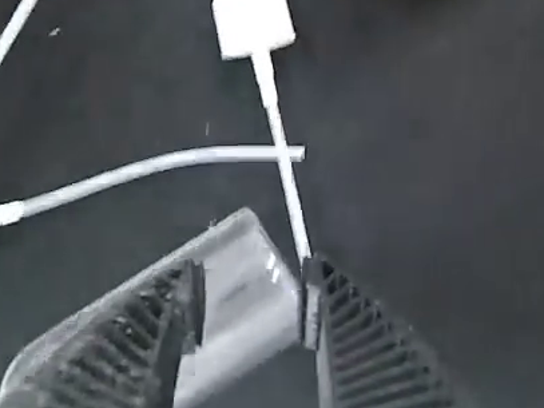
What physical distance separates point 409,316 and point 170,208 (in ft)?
0.312

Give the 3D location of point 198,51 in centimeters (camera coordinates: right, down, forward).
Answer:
(-2.4, -4.9, 19.4)

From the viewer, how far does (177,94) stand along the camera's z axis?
7.68 inches

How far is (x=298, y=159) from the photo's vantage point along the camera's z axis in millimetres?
204

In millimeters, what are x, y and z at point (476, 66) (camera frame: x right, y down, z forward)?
(71, -48, 210)

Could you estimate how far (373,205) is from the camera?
0.693 feet

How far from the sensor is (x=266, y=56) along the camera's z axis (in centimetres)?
18.6

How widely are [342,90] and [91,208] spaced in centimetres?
9.2

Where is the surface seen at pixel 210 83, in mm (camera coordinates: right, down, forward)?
(-20, -39, 196)

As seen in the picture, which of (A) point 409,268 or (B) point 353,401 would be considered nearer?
(B) point 353,401

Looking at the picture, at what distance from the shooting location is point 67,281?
0.653ft

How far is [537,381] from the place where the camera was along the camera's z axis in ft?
0.761

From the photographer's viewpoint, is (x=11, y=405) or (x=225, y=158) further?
(x=225, y=158)

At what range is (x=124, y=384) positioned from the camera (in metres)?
0.098

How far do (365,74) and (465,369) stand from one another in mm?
116

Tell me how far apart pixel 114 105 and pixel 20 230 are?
51mm

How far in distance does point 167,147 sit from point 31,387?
0.372ft

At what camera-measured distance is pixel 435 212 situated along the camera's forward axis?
0.216 meters

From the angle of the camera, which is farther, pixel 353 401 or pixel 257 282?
pixel 257 282

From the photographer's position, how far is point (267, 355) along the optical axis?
21.0 cm

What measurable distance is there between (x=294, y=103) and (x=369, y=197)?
4.2 cm
